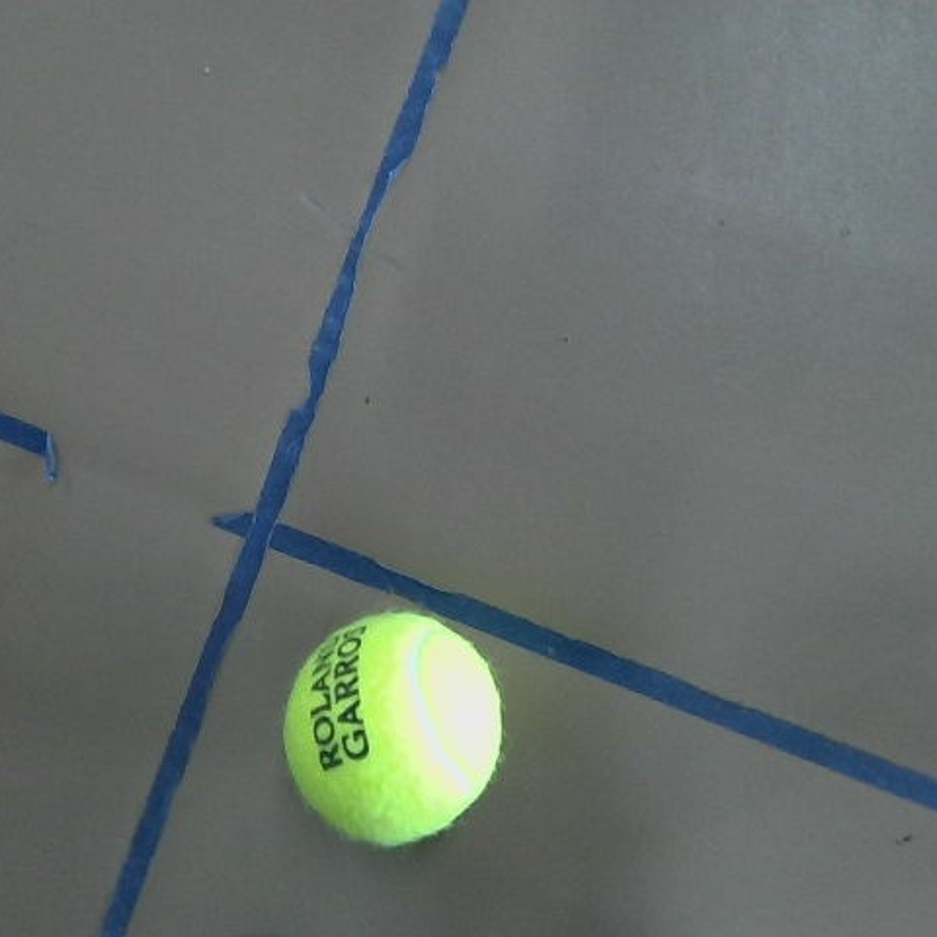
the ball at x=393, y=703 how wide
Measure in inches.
2.6 inches
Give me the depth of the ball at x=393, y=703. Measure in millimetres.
259 millimetres
